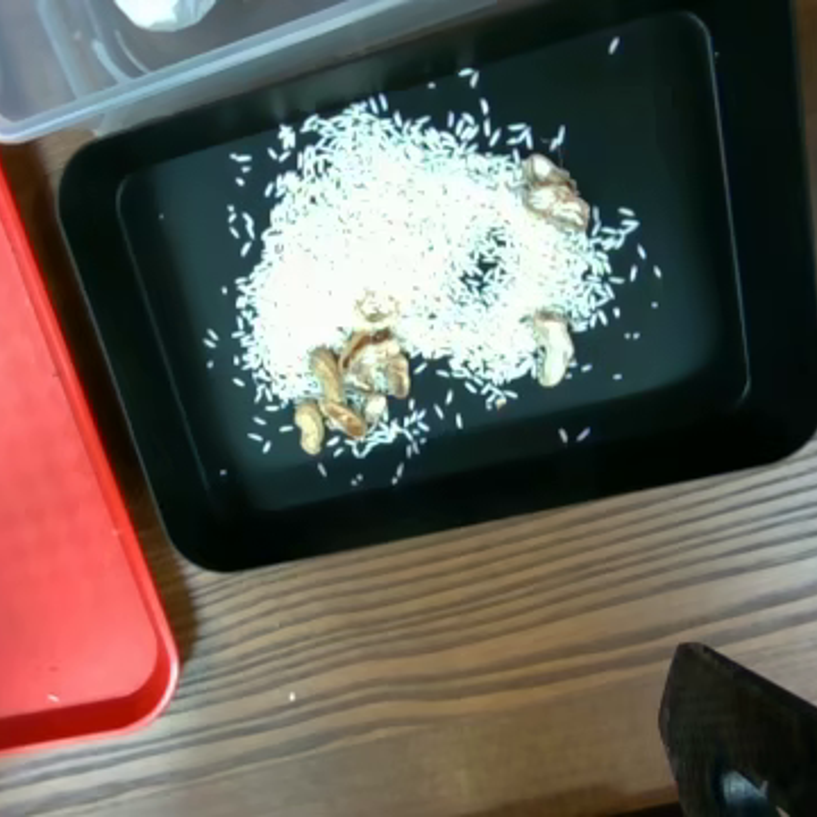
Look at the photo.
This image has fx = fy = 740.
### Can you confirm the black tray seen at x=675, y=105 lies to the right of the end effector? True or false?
True

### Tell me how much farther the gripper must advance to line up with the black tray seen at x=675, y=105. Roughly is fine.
0.24 m

